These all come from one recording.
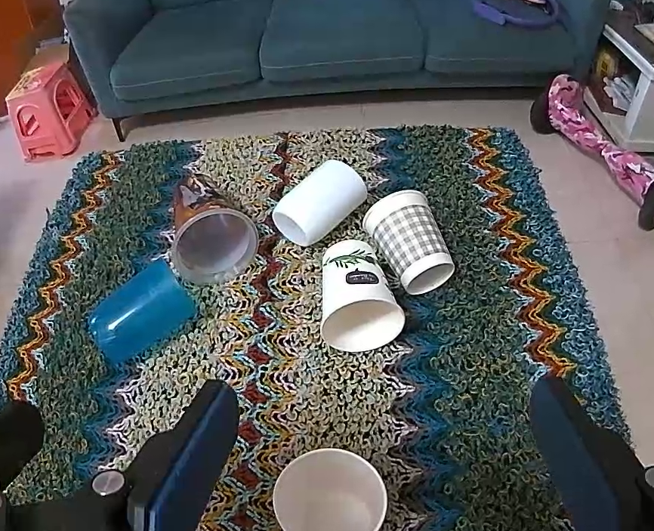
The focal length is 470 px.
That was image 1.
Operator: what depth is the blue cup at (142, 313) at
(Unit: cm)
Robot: About 42 cm.
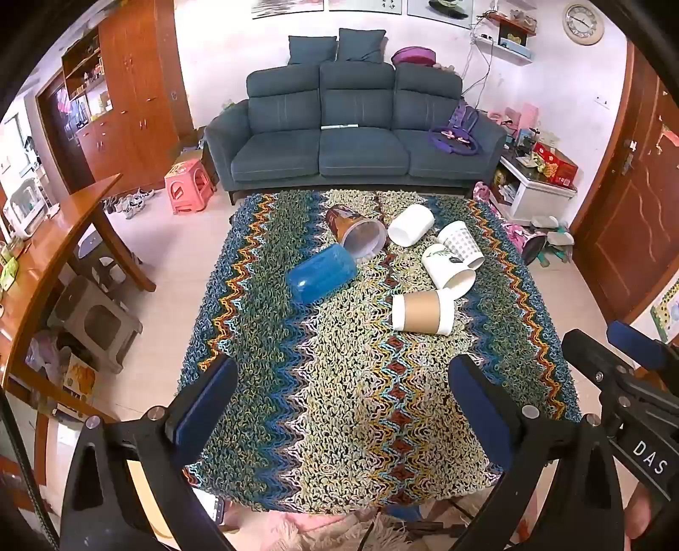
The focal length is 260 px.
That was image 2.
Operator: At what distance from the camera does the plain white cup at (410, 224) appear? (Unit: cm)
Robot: The plain white cup at (410, 224) sits about 46 cm away.
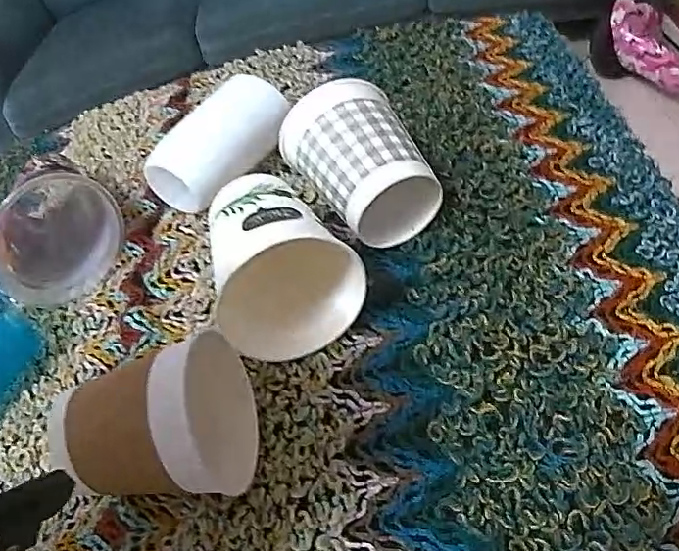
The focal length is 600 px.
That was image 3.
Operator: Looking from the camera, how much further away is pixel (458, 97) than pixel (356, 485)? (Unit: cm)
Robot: I'd say 18 cm.
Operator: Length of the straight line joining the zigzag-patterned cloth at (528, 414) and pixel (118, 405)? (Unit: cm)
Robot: Close to 18 cm.
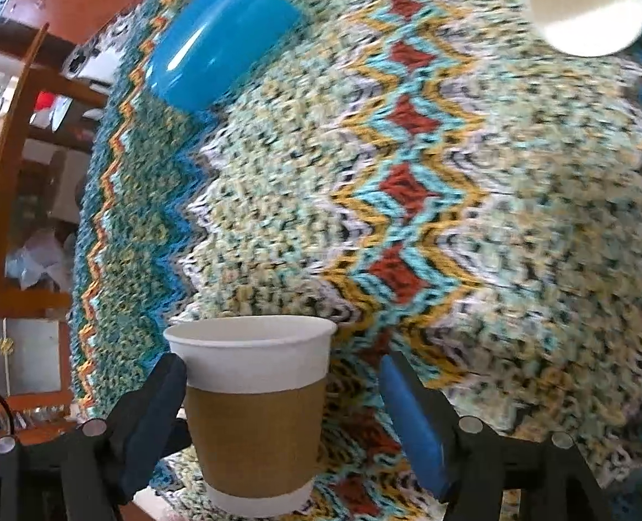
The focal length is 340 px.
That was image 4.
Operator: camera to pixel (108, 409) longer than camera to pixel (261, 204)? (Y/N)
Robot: Y
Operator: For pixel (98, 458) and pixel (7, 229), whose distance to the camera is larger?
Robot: Pixel (7, 229) is the farther one.
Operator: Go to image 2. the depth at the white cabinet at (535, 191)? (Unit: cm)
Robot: Looks like 124 cm.
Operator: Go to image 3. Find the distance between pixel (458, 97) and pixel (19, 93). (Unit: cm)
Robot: That's roughly 152 cm.
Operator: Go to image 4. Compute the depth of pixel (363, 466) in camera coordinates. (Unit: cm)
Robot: Roughly 15 cm from the viewpoint.
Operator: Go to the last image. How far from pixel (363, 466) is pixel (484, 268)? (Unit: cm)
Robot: Just about 11 cm.
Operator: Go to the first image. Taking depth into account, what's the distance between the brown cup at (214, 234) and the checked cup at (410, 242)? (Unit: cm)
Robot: About 20 cm apart.
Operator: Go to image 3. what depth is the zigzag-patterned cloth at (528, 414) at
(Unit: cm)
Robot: Close to 26 cm.
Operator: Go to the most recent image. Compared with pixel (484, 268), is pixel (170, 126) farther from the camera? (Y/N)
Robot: Y
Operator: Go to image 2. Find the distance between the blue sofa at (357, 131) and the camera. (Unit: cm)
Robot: The camera is 170 cm from the blue sofa at (357, 131).
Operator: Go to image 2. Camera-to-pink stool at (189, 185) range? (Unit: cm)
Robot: Around 156 cm.
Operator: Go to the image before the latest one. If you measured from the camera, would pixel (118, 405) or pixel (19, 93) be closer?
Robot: That's pixel (118, 405).
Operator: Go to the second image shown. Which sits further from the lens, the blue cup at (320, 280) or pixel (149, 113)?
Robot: Pixel (149, 113) is more distant.
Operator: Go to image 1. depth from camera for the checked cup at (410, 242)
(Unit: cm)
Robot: The camera is 43 cm from the checked cup at (410, 242).
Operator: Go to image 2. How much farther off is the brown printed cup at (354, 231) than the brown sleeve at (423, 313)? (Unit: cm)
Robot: My estimate is 11 cm.
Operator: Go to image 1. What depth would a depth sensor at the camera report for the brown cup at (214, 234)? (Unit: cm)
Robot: About 48 cm.
